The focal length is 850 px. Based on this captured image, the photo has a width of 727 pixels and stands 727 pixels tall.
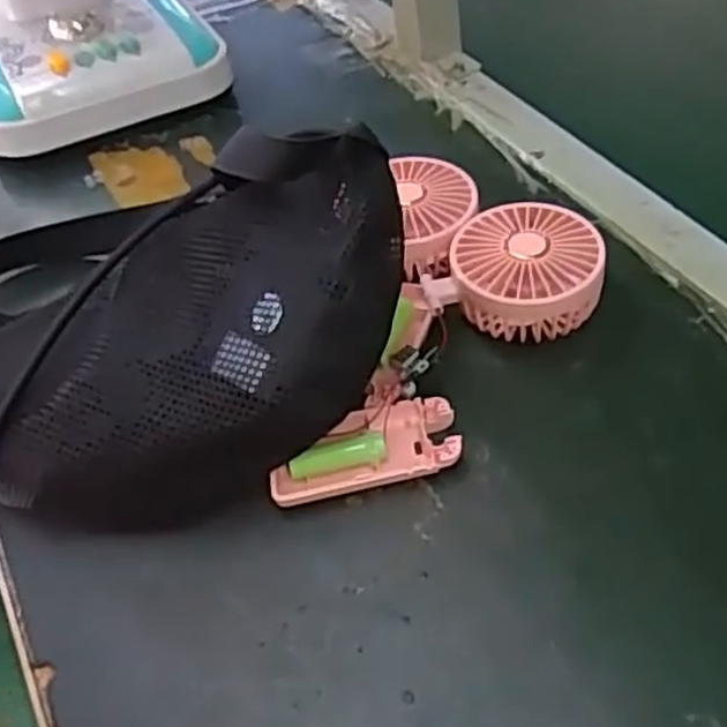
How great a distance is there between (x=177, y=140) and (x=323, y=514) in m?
0.38

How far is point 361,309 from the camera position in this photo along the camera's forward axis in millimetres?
390

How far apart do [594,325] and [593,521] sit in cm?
12.6

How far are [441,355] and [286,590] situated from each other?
145 mm

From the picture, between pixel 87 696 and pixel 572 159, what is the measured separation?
1.384 feet

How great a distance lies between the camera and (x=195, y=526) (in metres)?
0.44

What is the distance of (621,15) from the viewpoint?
0.84 metres

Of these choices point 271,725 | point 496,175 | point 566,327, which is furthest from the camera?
point 496,175

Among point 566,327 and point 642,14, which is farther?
point 642,14

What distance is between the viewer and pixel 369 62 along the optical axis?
0.71 metres

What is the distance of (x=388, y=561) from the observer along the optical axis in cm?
40.3

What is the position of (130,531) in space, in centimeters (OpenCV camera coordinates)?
(-11.1, 8.1, 43.6)

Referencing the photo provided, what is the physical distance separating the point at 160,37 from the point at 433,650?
520 millimetres

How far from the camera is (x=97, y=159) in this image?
657mm

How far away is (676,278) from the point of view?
48.3cm

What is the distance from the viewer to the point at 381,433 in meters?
0.44

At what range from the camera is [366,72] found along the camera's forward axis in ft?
2.33

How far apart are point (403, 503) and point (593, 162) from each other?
279mm

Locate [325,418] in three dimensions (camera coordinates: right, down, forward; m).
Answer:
(-0.016, 0.026, 0.411)

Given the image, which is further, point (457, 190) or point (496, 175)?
point (496, 175)

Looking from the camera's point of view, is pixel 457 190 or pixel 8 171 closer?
pixel 457 190

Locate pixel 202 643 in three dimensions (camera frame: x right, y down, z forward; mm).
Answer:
(-68, 122, 390)

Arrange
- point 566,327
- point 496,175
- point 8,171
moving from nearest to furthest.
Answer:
point 566,327 → point 496,175 → point 8,171
